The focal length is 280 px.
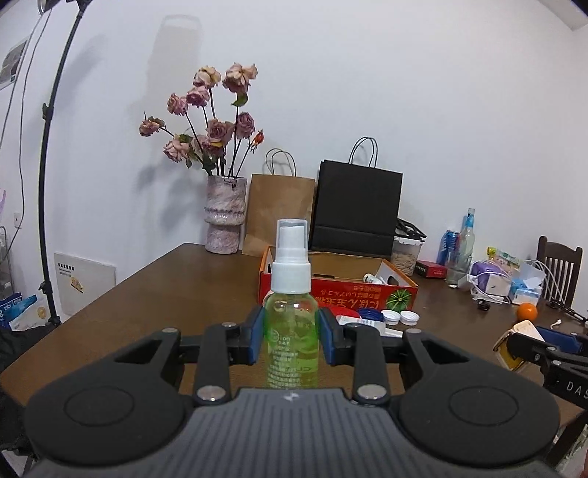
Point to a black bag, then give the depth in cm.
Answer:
(357, 213), 81.0 cm

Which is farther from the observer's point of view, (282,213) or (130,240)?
(130,240)

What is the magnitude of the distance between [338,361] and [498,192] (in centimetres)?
117.1

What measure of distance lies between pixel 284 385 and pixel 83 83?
1408mm

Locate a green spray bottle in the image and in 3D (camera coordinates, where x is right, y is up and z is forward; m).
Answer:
(292,331), at (0.000, -0.045, 0.139)

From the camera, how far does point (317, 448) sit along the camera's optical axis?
0.138ft

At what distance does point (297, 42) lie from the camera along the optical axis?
79.0cm

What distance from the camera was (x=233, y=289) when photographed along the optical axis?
59.5cm

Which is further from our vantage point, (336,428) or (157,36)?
(157,36)

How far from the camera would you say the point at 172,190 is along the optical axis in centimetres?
91.4

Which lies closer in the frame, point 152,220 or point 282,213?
point 282,213

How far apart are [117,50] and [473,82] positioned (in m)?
1.504

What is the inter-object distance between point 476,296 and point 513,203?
21.67 inches

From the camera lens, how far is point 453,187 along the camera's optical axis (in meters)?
0.892

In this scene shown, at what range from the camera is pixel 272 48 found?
79.6 cm

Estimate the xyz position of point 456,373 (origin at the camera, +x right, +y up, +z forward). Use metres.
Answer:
(0.045, -0.035, 0.060)

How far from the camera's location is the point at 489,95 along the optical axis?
79.7cm

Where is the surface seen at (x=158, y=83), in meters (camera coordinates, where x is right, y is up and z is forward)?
(-0.512, 0.617, 0.822)

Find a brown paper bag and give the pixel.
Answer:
(280, 214)

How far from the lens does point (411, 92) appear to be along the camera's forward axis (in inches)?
32.29
